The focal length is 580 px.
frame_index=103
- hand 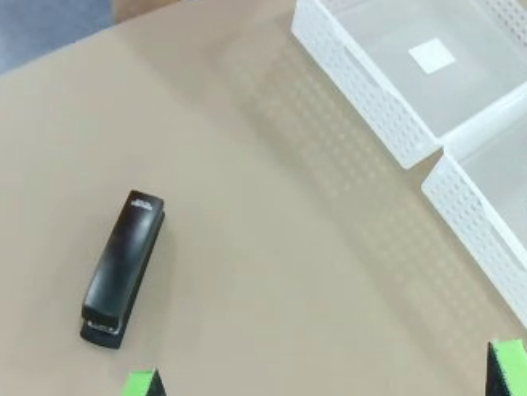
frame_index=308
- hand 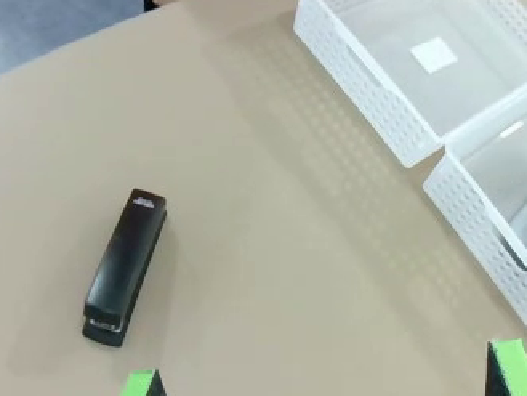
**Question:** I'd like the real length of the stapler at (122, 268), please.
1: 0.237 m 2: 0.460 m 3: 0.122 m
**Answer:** 3

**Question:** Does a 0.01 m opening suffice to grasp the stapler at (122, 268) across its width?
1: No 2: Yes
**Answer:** 1

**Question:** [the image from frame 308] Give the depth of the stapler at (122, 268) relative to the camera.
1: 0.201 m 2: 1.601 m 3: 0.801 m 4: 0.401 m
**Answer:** 4

